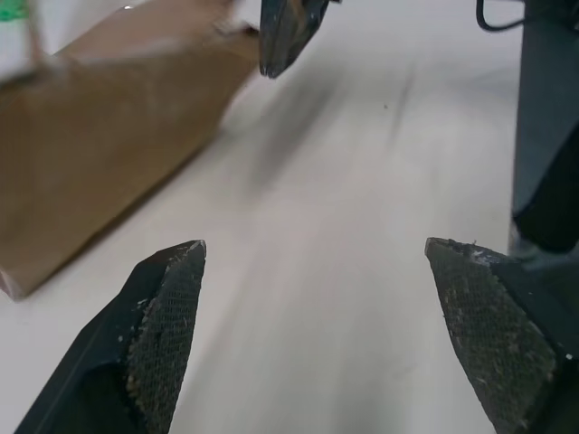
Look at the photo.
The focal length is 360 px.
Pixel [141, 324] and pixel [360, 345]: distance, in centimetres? They're about 14.5cm apart.
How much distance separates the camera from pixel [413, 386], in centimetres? About 17.0cm from the camera.
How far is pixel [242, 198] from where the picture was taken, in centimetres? Around 25.9cm.
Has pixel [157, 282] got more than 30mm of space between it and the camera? Yes.
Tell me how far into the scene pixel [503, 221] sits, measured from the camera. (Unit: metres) 0.241m.
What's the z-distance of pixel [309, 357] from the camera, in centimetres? It's roughly 18.2cm from the lens.
